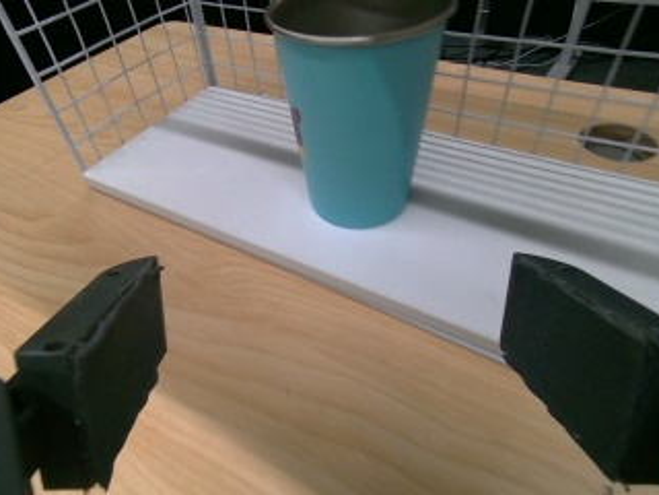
Say the depth of pixel x=334, y=262. Give it in centimetres.
26.6 cm

Is the distance from the camera to pixel x=466, y=182 smaller than the distance from the camera to pixel x=318, y=355? Write 1 for yes and 0 for no.
0

What's the range from the camera to pixel x=229, y=277? Give it in centimetres.
26.5 cm

